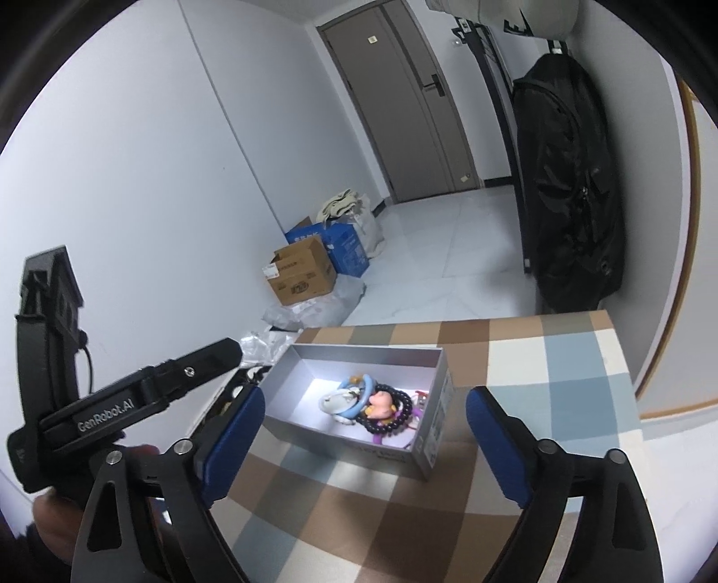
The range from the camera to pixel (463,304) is 1011 mm.
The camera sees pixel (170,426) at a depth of 772 mm.
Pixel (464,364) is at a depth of 276 mm.
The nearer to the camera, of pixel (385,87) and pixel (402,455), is pixel (402,455).
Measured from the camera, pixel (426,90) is 1678 mm away.
